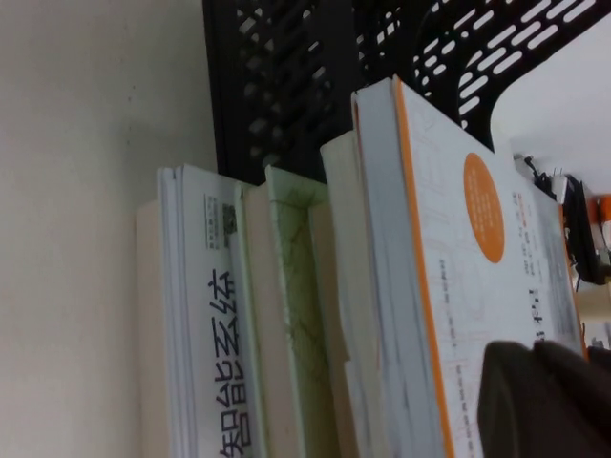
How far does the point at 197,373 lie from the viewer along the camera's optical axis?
24.5 centimetres

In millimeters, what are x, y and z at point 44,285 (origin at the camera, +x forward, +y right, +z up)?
(258, -114, -22)

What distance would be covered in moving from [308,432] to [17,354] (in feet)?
0.410

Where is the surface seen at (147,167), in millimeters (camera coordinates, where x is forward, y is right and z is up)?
(319, -85, 38)

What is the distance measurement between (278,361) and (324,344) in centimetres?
2.4

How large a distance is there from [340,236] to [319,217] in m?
0.029

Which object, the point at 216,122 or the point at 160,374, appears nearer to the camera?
the point at 160,374

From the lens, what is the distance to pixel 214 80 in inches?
14.47

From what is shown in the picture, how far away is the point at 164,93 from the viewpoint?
1.143 ft

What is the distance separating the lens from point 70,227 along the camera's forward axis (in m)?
0.275

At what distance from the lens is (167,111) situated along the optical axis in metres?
0.345

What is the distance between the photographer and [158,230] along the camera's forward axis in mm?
274

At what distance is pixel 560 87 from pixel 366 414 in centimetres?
64.3

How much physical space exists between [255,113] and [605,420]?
0.283m

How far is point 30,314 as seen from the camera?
0.250m

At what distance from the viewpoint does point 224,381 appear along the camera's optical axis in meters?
0.254

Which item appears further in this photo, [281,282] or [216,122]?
[216,122]

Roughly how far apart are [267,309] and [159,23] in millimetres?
213

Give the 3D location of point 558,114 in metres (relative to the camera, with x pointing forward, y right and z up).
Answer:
(0.790, 0.348, 0.167)

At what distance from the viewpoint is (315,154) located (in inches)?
12.04
